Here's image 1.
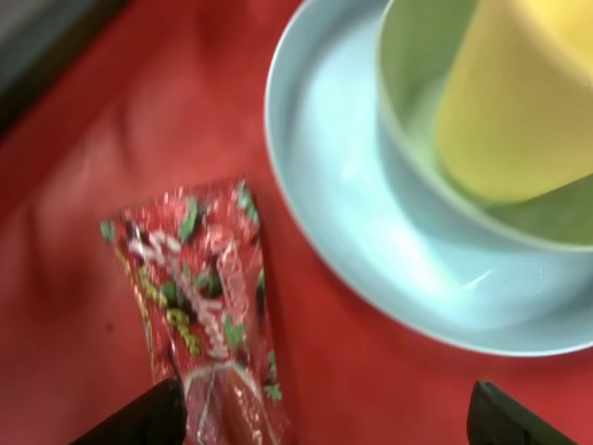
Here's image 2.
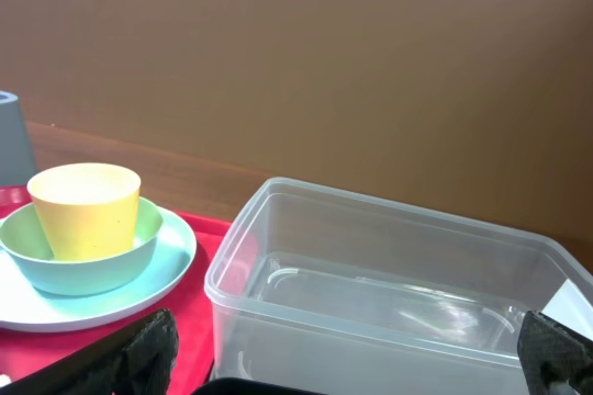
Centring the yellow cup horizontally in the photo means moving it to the right.
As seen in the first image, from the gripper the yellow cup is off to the right.
